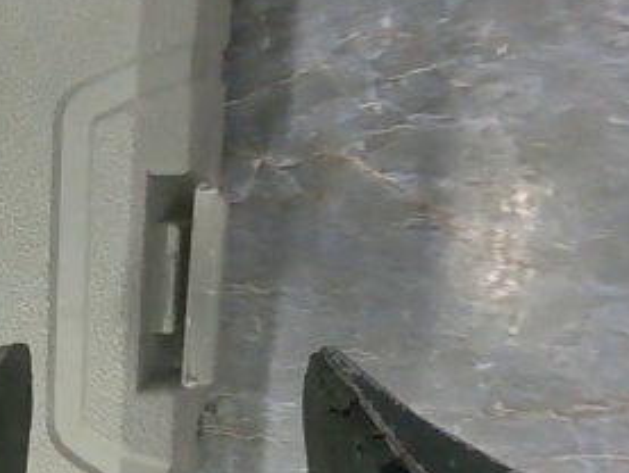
So how far away from us is the point at (546, 105) in this picture, in cm?
=> About 20.9 centimeters
Say which is more distant from the camera: the point at (151, 44) or the point at (289, 253).
=> The point at (289, 253)
Work out how far the point at (548, 355) is from the camera's viewpoint. I need it in cm.
=> About 21.9 centimeters
I need to know if the point at (455, 239) is closer than 17 centimeters to the camera.
=> No
